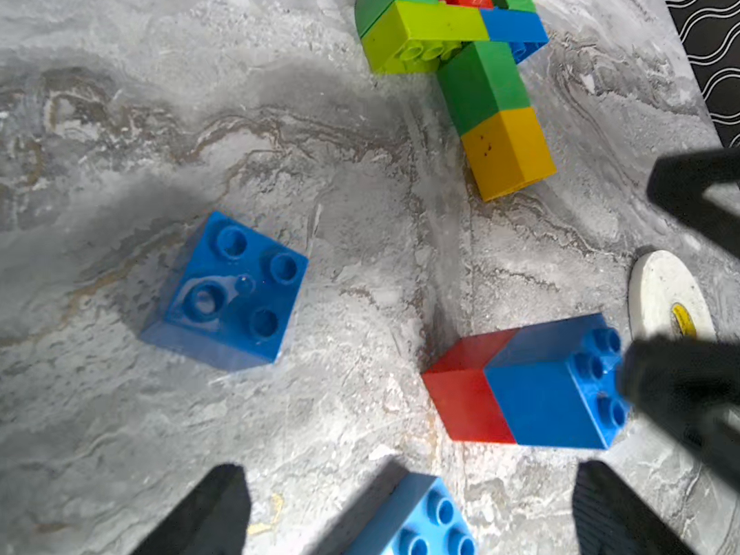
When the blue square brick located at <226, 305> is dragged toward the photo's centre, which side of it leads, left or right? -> Right.
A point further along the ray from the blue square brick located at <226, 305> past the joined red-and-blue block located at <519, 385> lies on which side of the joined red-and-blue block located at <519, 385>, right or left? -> Right.
